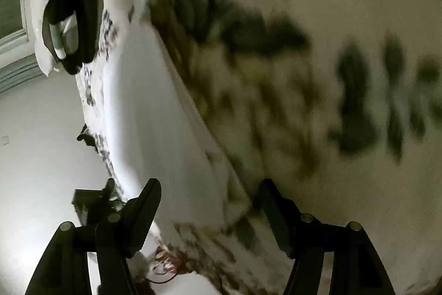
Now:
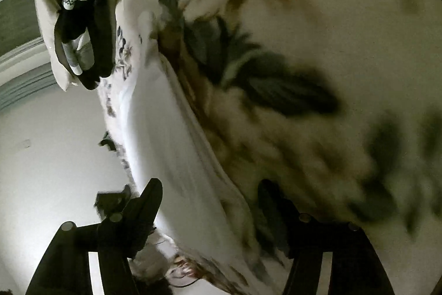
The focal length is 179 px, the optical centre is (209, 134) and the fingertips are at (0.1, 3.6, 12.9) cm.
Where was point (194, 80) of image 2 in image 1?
[181, 43]
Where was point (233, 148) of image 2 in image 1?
[215, 100]
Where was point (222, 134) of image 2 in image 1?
[205, 89]
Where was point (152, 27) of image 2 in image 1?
out of view
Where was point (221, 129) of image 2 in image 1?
[204, 84]
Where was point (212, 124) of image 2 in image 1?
[196, 81]
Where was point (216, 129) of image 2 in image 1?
[199, 85]
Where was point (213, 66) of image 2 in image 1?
[199, 30]
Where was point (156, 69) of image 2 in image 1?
[147, 31]
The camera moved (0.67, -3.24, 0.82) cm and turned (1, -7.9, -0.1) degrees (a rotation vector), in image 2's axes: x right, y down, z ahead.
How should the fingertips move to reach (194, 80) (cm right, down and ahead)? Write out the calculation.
In image 1: (181, 43)
Lens distortion: too large to triangulate
Estimated depth ~ 13.5 cm
Right of the camera ~ -1.2 cm
Down from the camera ~ -4.3 cm
From the fingertips = (right, down, depth) - fingertips = (-1.2, -4.3, 13.5) - (0.1, 3.6, 12.9) = (-1.3, -7.9, 0.6) cm
Is that point where the fingertips would close? no
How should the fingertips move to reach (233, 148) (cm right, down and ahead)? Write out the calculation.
In image 1: (215, 100)
Lens distortion: small
Without the rotation = (215, 100) rotated by (-1, 7.9, 0.1) degrees = (240, 103)
Disparity in y = 103 - 148 = -45 px
Pixels from centre = 103 - 134 = -31 px
Depth = (focal length * move down - pixels from centre * move ahead) / disparity = (179 * (-3.24) - (-31) * 0.82) / (-45) = (-579.96 - (-25.42)) / (-45) = -554.54 / (-45) = 12.3 cm
Right of the camera = (x - centre x) * depth / focal length = (233 - 209) * 12.3 / 179 = 1.6 cm
Down from the camera = (y - centre y) * depth / focal length = (148 - 134) * 12.3 / 179 = 1.0 cm
From the fingertips = (right, down, depth) - fingertips = (1.6, 1.0, 12.3) - (0.1, 3.6, 12.9) = (1.5, -2.6, -0.6) cm
Is that point where the fingertips would close? no
